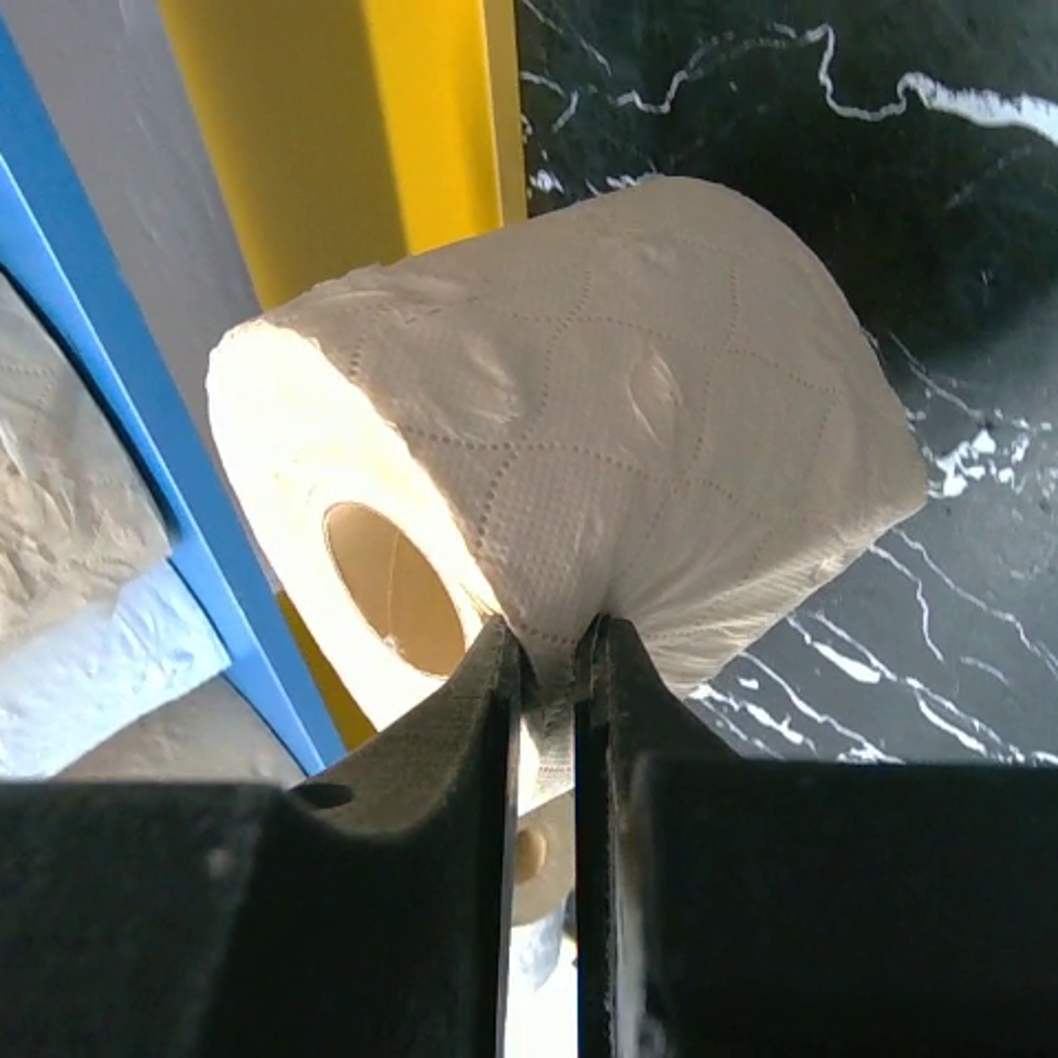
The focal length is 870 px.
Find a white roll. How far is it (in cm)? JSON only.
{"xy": [618, 406], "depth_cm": 14.2}
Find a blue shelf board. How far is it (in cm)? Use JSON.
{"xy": [5, 186], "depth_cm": 17.9}
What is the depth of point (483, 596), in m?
0.134
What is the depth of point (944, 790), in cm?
3.4
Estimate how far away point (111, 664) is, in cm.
31.7
